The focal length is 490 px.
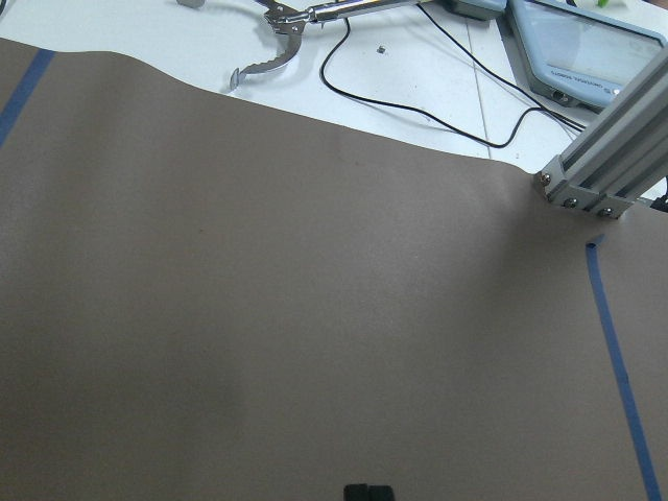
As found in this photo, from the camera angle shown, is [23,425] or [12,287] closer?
[23,425]

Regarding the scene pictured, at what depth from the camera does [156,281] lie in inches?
10.09

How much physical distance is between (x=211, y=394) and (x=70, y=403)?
6.1cm

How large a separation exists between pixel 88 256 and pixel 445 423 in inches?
8.21

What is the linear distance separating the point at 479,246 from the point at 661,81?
5.69 inches

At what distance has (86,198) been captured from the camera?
0.883 ft

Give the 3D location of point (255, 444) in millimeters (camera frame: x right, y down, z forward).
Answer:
(-37, 90, 229)

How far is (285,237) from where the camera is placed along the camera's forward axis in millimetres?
295

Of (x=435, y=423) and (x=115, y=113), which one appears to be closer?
(x=435, y=423)

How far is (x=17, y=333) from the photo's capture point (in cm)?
22.4

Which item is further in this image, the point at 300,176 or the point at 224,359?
the point at 300,176

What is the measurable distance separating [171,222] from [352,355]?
0.127 m

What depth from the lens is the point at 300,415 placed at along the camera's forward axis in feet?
0.794

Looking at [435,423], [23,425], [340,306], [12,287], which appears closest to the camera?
[23,425]

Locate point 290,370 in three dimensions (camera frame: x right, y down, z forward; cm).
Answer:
(-2.3, 6.1, 25.3)

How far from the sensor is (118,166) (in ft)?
0.938

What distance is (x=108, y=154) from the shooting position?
288mm

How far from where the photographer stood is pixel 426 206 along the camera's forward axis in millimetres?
342

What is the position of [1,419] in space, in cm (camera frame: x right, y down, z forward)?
(-14.1, 7.0, 20.5)

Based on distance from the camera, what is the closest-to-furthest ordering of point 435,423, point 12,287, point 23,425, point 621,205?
point 23,425 < point 12,287 < point 435,423 < point 621,205

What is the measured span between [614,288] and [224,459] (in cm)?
29.4

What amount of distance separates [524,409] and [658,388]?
4.28 inches

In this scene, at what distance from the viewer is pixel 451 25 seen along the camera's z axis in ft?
2.273
